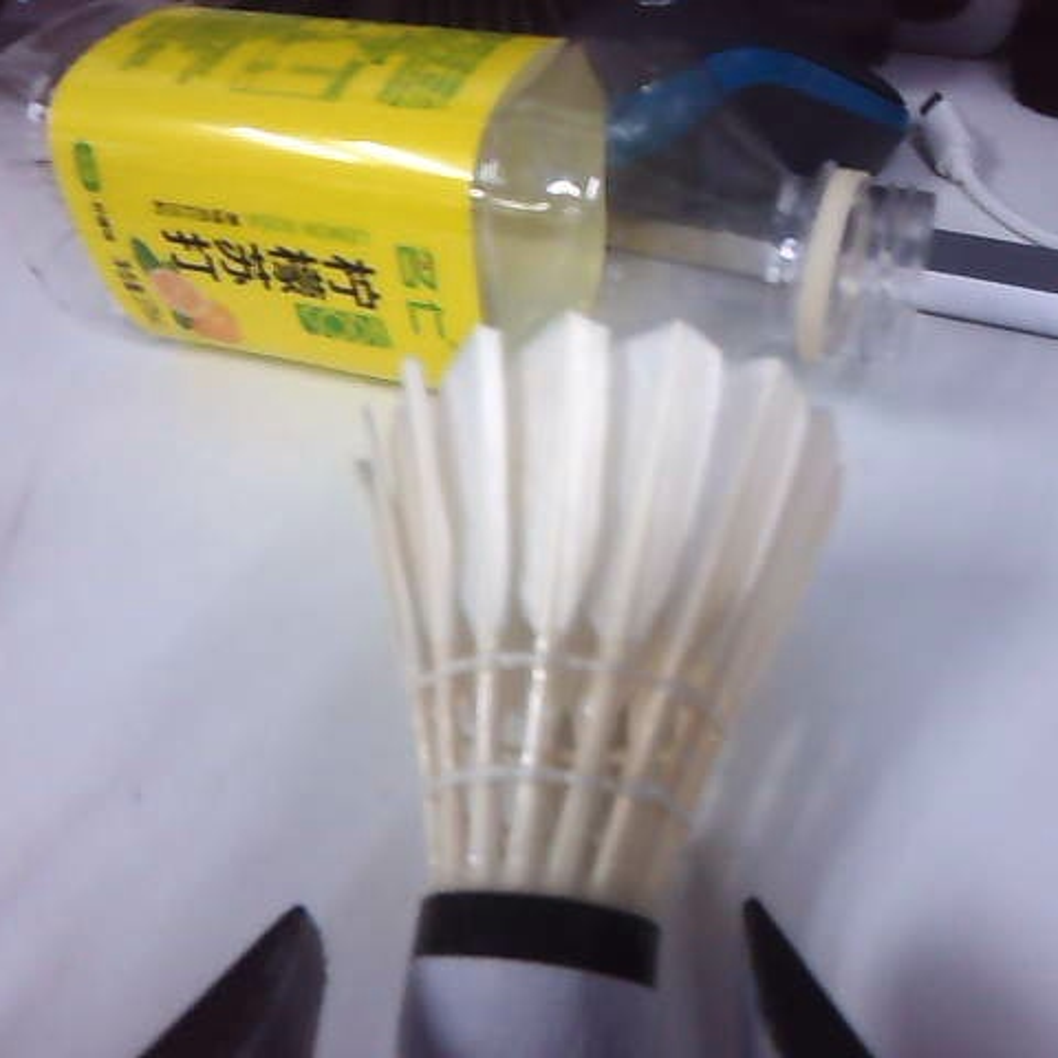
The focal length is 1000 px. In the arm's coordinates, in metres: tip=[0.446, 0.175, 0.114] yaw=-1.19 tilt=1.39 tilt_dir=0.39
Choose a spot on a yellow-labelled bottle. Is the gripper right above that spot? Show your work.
Yellow-labelled bottle: at (309, 188)
Going straight down, the gripper lands at: (536, 915)
Gap right in the picture ≈ -0.045 m
Gap up in the picture ≈ 0.112 m
Picture right, in the arm's axes = (cos(yaw), sin(yaw)) = (cos(-1.19), sin(-1.19)) = (0.372, -0.928)
Picture up, in the arm's axes = (-sin(yaw), cos(yaw)) = (0.928, 0.372)
Move = gap right · picture right + gap up · picture up = -0.045 · (0.372, -0.928) + 0.112 · (0.928, 0.372) = (0.087, 0.083) m
Goal = tip + move = (0.446, 0.175) + (0.087, 0.083) = (0.533, 0.258) m
Length of the move = √(0.087² + 0.083²) = 0.120 m
Lined up (within 0.02 m)? 0.120 ≥ 0.02, so no
